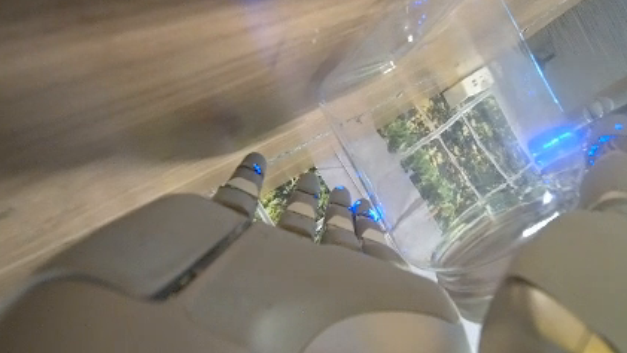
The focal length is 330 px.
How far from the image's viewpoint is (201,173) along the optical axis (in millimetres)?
231

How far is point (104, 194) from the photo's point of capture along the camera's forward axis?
0.559 ft

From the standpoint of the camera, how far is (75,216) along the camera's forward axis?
0.180 m

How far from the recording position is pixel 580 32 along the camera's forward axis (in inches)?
46.17

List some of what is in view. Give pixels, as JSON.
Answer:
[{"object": "jar", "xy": [452, 125]}]

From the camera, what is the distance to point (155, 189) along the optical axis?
8.13 inches
